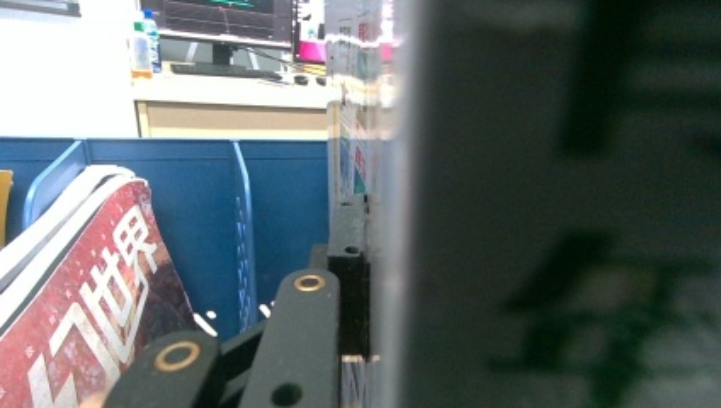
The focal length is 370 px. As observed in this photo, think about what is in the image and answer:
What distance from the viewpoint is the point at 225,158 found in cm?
24.0

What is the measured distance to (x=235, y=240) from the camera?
0.265 m

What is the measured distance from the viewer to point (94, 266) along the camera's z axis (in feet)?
0.483

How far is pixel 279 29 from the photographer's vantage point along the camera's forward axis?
1.639m

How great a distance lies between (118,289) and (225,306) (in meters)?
0.129

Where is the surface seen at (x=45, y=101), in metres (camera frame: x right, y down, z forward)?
(-0.947, -0.307, 1.096)

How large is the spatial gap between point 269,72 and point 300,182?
1.583 m

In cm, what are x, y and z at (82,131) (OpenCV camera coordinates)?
(-88.8, -22.9, 116.6)

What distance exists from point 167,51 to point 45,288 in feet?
6.269

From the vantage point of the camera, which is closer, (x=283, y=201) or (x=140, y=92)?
(x=283, y=201)

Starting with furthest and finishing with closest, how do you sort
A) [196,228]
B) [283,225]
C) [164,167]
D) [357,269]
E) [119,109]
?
[119,109] > [283,225] > [196,228] > [164,167] > [357,269]

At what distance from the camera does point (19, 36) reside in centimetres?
102.0

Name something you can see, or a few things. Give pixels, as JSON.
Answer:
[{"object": "magazine", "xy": [551, 211]}]

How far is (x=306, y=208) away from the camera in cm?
27.6

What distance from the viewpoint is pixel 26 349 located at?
0.337ft

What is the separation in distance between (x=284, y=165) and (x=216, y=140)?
47mm

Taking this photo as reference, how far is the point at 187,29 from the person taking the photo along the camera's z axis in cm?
153.4

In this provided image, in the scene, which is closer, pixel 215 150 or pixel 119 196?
pixel 119 196
